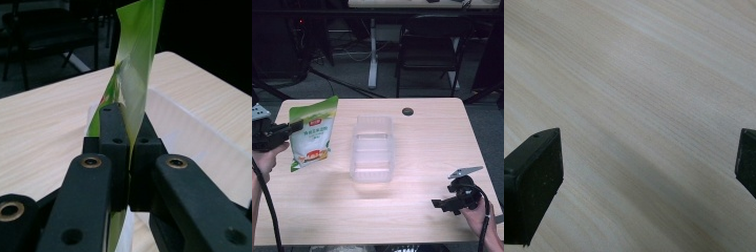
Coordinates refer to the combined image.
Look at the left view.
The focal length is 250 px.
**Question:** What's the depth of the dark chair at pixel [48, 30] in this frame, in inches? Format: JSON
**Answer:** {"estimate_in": 47.8}

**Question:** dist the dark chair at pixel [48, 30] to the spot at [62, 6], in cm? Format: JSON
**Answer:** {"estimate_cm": 63.8}

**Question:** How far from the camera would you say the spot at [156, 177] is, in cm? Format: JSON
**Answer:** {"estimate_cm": 7.8}

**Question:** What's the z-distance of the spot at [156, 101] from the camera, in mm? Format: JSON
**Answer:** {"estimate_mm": 431}

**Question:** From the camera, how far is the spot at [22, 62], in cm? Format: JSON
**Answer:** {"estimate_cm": 115.2}

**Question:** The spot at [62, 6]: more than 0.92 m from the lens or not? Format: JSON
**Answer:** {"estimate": true}

